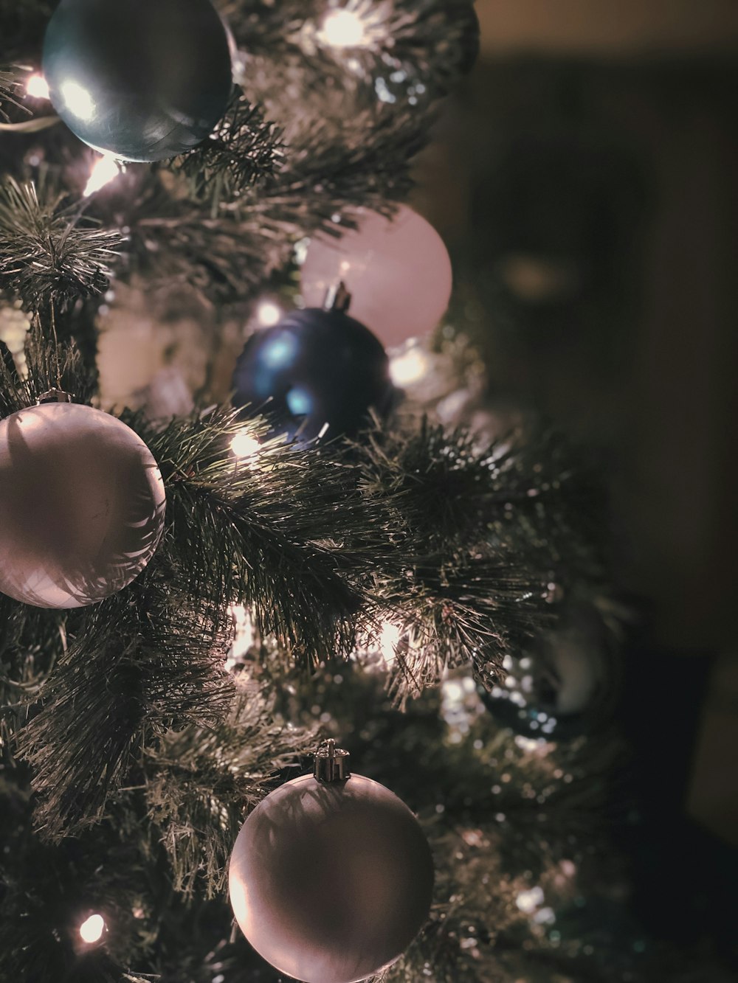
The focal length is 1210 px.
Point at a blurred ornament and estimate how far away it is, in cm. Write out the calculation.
Pixel: (314, 374)
Endpoints: (233, 377), (387, 369)
Apparent size = √((387 - 233)² + (377 - 369)²) = 154 px
Actual size ≈ 5.8 cm
Distance from the camera = focal length · actual size / apparent size = 1210 · 5.8 / 154 = 45.6 cm
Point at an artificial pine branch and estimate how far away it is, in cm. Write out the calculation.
Pixel: (122, 700)
Endpoints: (35, 814), (185, 608)
Apparent size = √((185 - 35)² + (814 - 608)²) = 255 px
Actual size ≈ 7.7 cm
Distance from the camera = focal length · actual size / apparent size = 1210 · 7.7 / 255 = 36.5 cm
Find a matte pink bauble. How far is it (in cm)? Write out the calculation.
Pixel: (385, 274)
Endpoints: (308, 253), (450, 292)
Apparent size = √((450 - 308)² + (292 - 253)²) = 147 px
Actual size ≈ 6.3 cm
Distance from the camera = focal length · actual size / apparent size = 1210 · 6.3 / 147 = 51.9 cm
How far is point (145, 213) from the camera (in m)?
0.51
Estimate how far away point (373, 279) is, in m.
0.52
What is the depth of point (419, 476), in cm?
43.9
